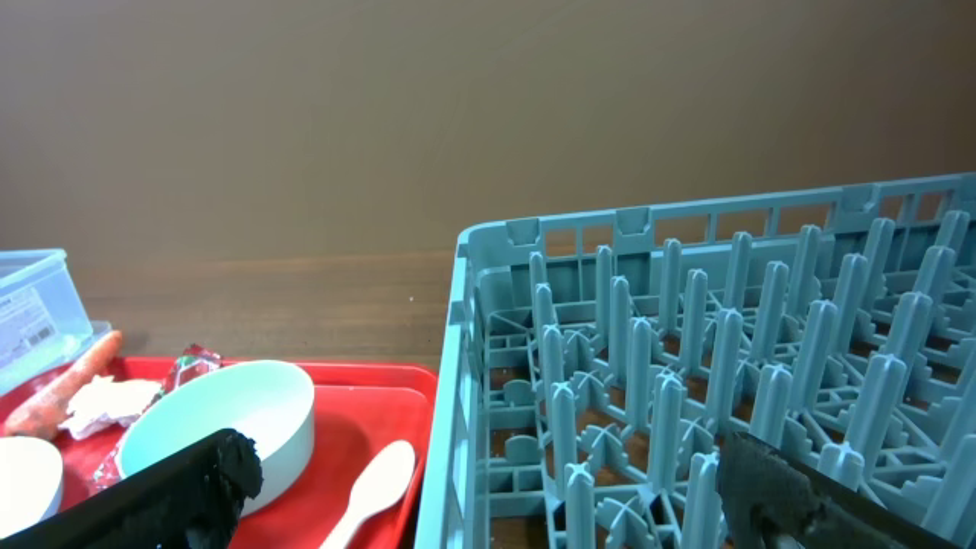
sideways move to the white tissue = 29 cm left.
the red snack wrapper at pixel (199, 360) offset left or right = 25 cm left.
axial distance tip to the white tissue = 23 cm.
TCP lateral offset to the carrot = 34 cm left.
